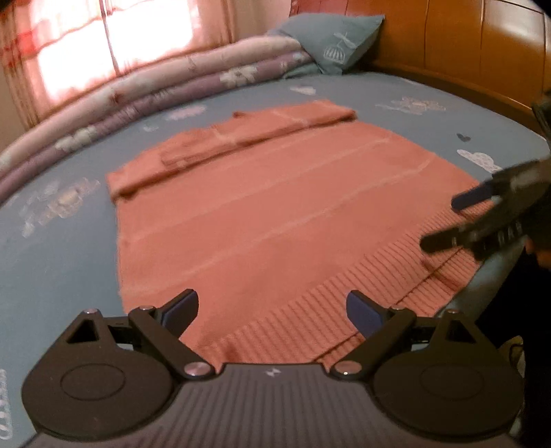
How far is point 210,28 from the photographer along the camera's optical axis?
1787 millimetres

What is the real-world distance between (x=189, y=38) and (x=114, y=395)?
8.687ft

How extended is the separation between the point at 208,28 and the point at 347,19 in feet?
5.31

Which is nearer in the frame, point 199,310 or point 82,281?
point 199,310

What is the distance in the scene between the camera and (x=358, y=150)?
0.37m

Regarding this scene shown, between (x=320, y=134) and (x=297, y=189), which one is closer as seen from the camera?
(x=297, y=189)

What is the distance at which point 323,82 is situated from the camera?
2.754 feet

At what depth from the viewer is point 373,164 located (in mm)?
338

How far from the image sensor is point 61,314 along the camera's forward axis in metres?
0.21

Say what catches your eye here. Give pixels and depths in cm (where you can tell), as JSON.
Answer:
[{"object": "orange knitted sweater", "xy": [276, 214], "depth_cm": 28.4}, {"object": "wooden headboard", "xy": [465, 52]}, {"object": "teal pillow", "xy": [331, 45], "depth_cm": 88.5}, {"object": "blue sheet", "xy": [52, 241], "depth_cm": 32.5}, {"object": "folded floral quilt", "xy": [154, 87], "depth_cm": 80.3}]

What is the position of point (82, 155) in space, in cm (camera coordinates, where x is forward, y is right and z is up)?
(68.6, -66.4, 26.9)

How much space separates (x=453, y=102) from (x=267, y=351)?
2.972ft

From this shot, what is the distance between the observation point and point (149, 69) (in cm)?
77.5

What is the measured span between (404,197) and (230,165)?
0.26m

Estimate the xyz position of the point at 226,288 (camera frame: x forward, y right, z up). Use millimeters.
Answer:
(217, -41, -48)

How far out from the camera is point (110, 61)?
4.982 ft

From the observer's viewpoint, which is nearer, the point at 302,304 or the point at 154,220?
the point at 302,304

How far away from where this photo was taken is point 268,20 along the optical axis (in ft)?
5.86
